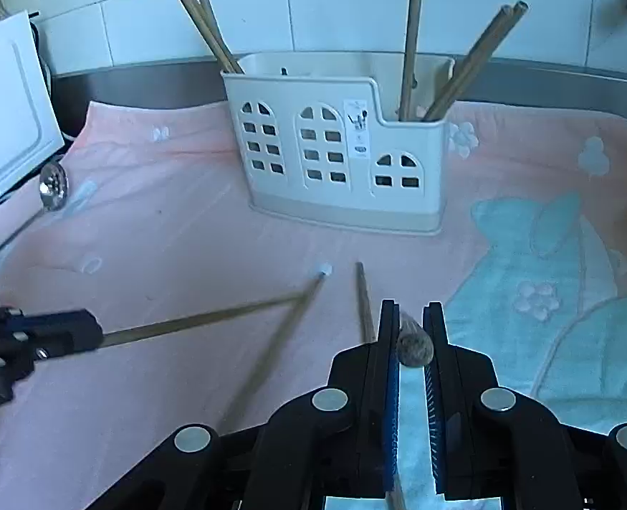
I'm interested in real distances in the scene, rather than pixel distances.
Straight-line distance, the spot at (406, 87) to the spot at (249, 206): 22 centimeters.
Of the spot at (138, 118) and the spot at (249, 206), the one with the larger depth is the spot at (138, 118).
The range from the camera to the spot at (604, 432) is 20 centimeters.
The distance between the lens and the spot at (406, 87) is 28 centimeters.
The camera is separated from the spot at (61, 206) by 51 centimeters.
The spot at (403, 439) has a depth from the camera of 24 centimeters.
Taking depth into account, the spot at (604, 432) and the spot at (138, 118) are 65 centimeters apart.
